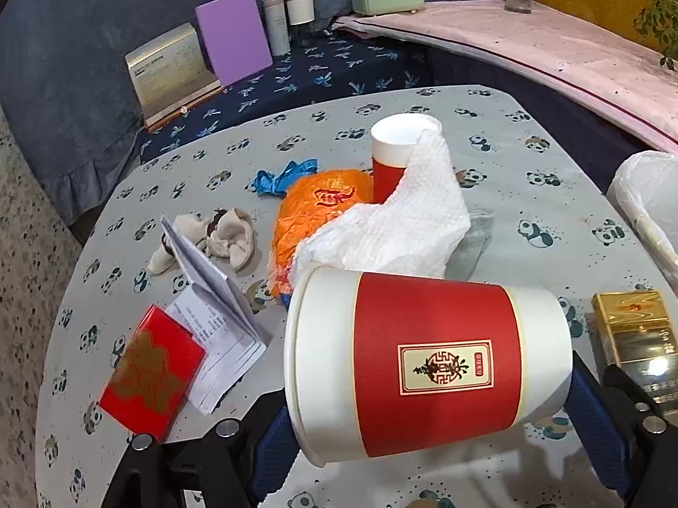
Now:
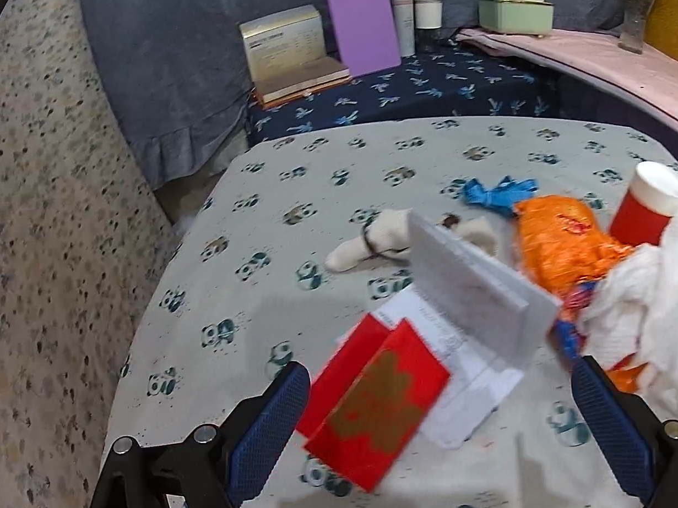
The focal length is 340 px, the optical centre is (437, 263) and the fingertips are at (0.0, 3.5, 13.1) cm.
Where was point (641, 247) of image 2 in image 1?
[353, 208]
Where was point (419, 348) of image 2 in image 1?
[173, 327]
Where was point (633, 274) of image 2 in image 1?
[323, 237]
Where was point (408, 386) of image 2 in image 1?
[165, 359]
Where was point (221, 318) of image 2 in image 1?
[90, 325]
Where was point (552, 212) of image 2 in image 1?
[312, 188]
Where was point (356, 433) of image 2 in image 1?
[131, 396]
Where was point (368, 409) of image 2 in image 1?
[136, 377]
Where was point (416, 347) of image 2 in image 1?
[168, 326]
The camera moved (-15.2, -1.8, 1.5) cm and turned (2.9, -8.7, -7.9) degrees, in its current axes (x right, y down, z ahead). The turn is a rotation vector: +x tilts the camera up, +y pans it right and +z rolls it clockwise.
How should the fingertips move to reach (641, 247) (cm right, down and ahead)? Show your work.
Same point in image 1: (353, 208)
Lens distortion: too large to triangulate
Depth by eye ≈ 19.3 cm
Right of the camera ≈ 13.3 cm
Down from the camera ≈ -1.0 cm
From the fingertips = (right, down, depth) - fingertips = (13.3, -1.0, 19.3) - (0.0, 3.5, 13.1) = (13.3, -4.5, 6.2) cm
Is that point where the fingertips would close? no
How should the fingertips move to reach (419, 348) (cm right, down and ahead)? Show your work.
Same point in image 1: (173, 327)
Lens distortion: too large to triangulate
Depth by eye ≈ 18.8 cm
Right of the camera = (x - centre x) * depth / focal length = (419 - 437) * 18.8 / 340 = -1.0 cm
Down from the camera = (y - centre y) * depth / focal length = (348 - 263) * 18.8 / 340 = 4.7 cm
From the fingertips = (right, down, depth) - fingertips = (-1.0, 4.7, 18.8) - (0.0, 3.5, 13.1) = (-1.0, 1.2, 5.7) cm
Is that point where the fingertips would close? no
